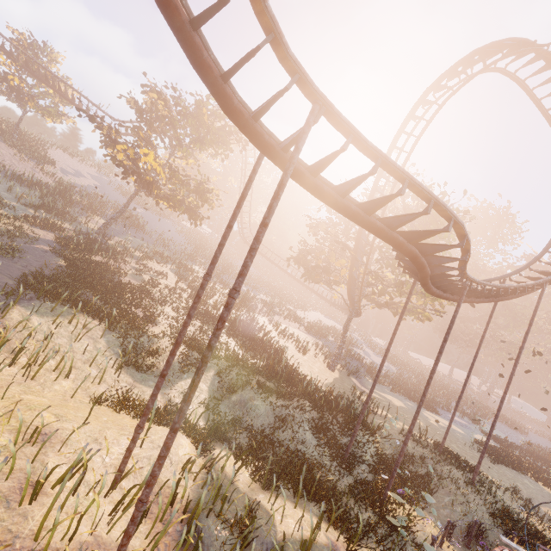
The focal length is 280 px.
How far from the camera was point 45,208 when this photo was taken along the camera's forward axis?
933 inches

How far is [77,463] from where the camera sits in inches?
234

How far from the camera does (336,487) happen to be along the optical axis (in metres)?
11.0

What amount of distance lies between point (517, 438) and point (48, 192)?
66.5m

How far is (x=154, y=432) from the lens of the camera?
8734mm

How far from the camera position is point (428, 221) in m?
22.6

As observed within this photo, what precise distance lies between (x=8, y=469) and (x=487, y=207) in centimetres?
7767

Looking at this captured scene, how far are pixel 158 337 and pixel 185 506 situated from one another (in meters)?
8.76

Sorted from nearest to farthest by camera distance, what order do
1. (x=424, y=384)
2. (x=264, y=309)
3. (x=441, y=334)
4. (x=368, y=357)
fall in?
1. (x=264, y=309)
2. (x=368, y=357)
3. (x=424, y=384)
4. (x=441, y=334)

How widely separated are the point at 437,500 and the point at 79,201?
3882cm

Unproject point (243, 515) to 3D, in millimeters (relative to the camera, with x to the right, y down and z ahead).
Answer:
(-909, 6748, 7754)

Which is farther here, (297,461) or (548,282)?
(548,282)

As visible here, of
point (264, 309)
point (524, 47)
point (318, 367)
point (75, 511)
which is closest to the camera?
point (75, 511)

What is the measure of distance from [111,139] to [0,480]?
70.3 ft

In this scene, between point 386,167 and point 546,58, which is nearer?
point 386,167

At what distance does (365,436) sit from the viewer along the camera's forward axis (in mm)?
14773

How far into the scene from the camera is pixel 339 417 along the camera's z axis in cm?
1512

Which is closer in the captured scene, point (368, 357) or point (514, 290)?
point (514, 290)

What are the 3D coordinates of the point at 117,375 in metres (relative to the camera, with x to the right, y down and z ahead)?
(-6.67, 4.23, 11.62)

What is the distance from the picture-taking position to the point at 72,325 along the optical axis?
12281 mm

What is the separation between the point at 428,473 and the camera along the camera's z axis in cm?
1459

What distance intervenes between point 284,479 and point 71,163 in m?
53.4

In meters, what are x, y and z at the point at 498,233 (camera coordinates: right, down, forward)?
(48.83, -9.13, 60.22)
